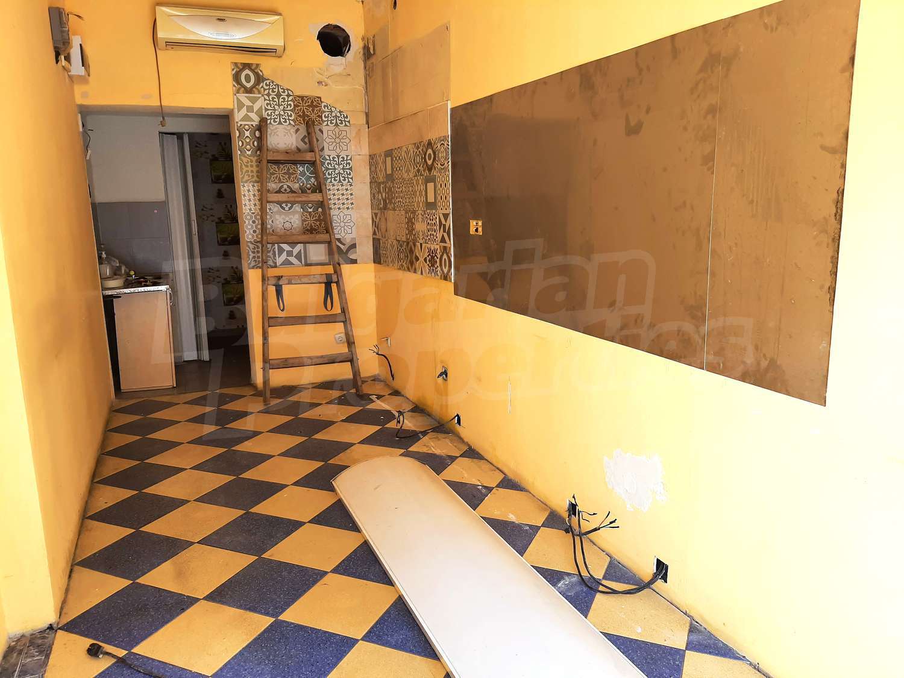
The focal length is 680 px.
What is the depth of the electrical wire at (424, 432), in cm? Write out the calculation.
Edge pixels: (396, 423), (461, 424)
True size ≈ 37.2 cm
Size in pixels = √((461 - 396)² + (424 - 423)²) = 65 px
Distance from the camera = focal length × true size / size in pixels = 680 × 37.2 / 65 = 389.2 cm
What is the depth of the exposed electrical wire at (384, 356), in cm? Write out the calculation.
Edge pixels: (371, 346), (394, 379)
True size ≈ 28.9 cm
Size in pixels = √((394 - 371)² + (379 - 346)²) = 40 px
Distance from the camera = focal length × true size / size in pixels = 680 × 28.9 / 40 = 491.3 cm
